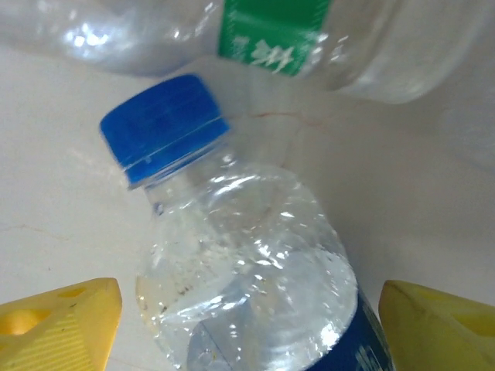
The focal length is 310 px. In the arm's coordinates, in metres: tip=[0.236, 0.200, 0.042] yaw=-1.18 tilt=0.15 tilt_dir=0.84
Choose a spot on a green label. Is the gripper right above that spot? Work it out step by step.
Green label: at (271, 31)
Spot straight below the gripper: (250, 294)
Error right in the image: about 0.004 m
Error up in the image: about 0.071 m
Image right, in the arm's axes = (cos(yaw), sin(yaw)) = (cos(-1.18), sin(-1.18)) = (0.381, -0.925)
Image up, in the arm's axes = (-sin(yaw), cos(yaw)) = (0.925, 0.381)
Move = error right * image right + error up * image up = 0.004 * (0.381, -0.925) + 0.071 * (0.925, 0.381) = (0.067, 0.023) m
New position = tip + move = (0.236, 0.200) + (0.067, 0.023) = (0.303, 0.223) m
Distance to move = sqrt(0.067^2 + 0.023^2) = 0.071 m
Lined up (within 0.02 m)? 0.071 >= 0.02, so no
